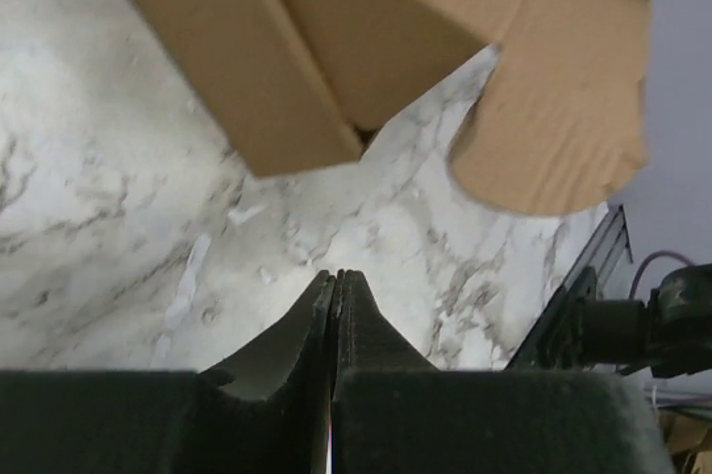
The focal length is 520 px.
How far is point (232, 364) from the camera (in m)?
0.082
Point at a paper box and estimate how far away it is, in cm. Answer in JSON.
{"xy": [309, 13], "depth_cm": 14.8}
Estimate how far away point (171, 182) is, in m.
0.175
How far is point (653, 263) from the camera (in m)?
0.747
